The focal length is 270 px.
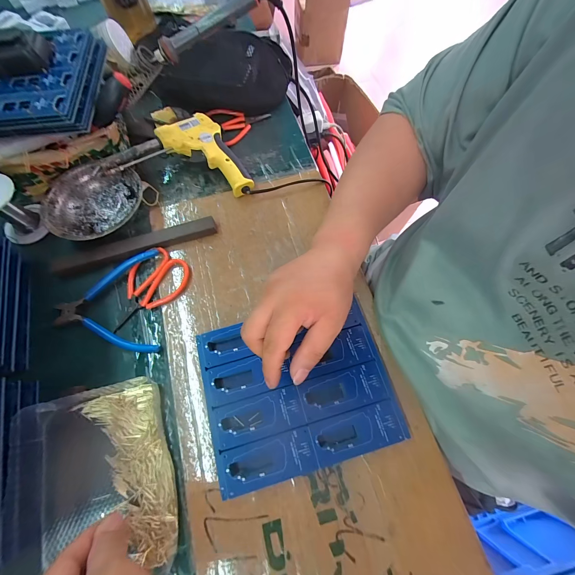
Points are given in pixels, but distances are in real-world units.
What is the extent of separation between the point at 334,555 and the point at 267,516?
70mm

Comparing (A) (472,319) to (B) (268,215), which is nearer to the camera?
(A) (472,319)

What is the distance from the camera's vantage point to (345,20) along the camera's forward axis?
4.868ft

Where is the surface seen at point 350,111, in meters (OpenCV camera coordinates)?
(0.225, -0.632, 0.971)

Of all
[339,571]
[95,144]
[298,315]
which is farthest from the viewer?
[95,144]

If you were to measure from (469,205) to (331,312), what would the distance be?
0.160m

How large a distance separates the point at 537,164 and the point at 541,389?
6.44 inches

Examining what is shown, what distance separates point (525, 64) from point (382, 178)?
128 mm

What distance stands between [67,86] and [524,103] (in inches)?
18.10

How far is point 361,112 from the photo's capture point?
3.208 ft

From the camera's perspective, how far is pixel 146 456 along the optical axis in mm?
279

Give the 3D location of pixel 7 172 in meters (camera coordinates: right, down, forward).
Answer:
(-0.363, -0.149, 0.350)

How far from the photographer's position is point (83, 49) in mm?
348

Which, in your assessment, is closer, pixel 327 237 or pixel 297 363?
pixel 297 363

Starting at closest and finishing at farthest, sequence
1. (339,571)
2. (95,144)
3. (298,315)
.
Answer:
(298,315) → (339,571) → (95,144)

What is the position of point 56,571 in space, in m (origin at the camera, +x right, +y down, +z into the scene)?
(-0.159, 0.195, 0.185)

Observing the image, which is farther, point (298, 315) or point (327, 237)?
point (327, 237)

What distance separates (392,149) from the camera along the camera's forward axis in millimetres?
292

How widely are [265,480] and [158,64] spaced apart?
51.3 cm

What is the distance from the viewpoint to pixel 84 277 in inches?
14.09

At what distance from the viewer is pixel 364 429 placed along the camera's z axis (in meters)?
0.275

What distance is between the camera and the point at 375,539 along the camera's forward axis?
257 mm

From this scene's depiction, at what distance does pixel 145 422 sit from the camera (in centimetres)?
29.1
